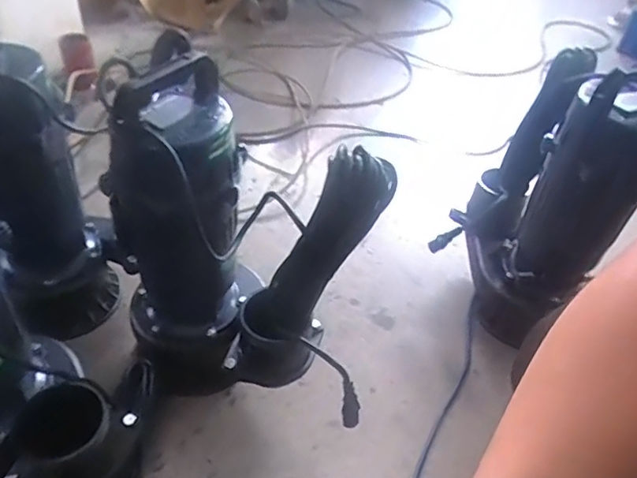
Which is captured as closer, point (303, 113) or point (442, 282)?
point (442, 282)

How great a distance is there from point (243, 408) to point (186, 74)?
0.489 meters

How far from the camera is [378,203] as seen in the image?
0.599m

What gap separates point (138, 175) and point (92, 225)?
38.1 centimetres

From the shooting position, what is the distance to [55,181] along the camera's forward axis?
737mm

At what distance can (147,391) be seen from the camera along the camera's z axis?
786 mm

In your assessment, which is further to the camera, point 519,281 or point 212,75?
point 519,281

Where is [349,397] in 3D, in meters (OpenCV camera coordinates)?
(0.040, 0.203, 0.691)

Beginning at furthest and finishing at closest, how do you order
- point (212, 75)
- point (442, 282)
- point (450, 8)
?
point (450, 8), point (442, 282), point (212, 75)

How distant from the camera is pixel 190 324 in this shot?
2.530ft

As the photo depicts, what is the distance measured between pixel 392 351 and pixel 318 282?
288 millimetres

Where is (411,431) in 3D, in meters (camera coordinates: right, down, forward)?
(0.142, 0.293, 0.827)

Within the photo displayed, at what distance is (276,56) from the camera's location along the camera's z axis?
168.5cm

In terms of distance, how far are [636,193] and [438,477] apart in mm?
475

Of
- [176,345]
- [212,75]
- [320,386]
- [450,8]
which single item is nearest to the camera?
[212,75]

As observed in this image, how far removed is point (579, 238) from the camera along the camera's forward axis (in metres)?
0.844

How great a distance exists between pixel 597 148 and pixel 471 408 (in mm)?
443

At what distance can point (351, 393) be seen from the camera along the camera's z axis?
68.9cm

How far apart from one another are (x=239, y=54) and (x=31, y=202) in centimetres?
118.5

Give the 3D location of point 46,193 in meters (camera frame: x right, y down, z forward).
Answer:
(-0.370, -0.062, 0.738)

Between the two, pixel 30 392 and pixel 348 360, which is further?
pixel 348 360

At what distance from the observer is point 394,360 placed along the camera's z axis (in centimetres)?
90.6

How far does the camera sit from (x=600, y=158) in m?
0.680
